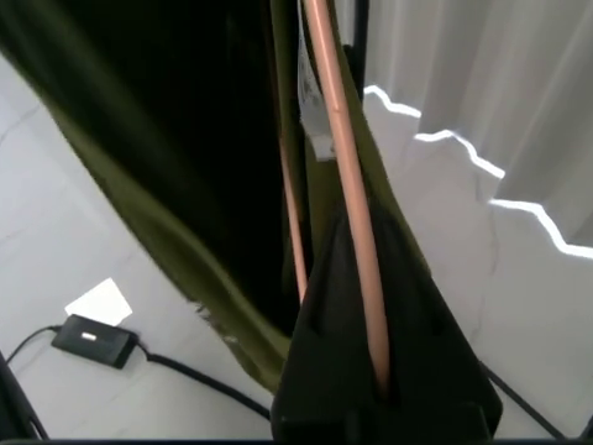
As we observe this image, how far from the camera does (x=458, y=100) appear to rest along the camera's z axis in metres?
1.282

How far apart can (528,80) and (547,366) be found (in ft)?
2.514

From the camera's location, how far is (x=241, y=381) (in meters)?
1.028

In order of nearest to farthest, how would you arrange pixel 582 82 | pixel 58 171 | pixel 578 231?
pixel 582 82 < pixel 578 231 < pixel 58 171

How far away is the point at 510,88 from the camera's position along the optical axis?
43.14 inches

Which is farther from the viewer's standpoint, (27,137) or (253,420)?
(27,137)

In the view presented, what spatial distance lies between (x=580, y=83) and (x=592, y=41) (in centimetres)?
10.5

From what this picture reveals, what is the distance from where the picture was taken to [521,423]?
0.914 metres

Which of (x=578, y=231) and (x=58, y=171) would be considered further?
(x=58, y=171)

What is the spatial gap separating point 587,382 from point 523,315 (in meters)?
0.214

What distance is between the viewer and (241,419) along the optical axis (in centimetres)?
97.1

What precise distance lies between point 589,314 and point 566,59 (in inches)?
26.97

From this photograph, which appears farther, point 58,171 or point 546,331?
point 58,171

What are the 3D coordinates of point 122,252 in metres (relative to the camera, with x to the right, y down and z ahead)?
(-0.528, 0.092, 1.253)

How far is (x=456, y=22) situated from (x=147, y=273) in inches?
45.65

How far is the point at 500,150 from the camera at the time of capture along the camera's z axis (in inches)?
49.28

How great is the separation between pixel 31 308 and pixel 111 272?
0.725 feet

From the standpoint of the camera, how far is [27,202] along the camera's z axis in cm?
136.9

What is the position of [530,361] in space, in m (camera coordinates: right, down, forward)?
(0.611, 0.364, 0.990)

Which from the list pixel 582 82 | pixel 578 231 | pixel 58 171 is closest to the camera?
pixel 582 82

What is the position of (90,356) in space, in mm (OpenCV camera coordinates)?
(-527, 345, 1055)

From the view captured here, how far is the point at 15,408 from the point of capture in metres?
0.367

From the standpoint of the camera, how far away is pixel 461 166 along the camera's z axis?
4.503 ft
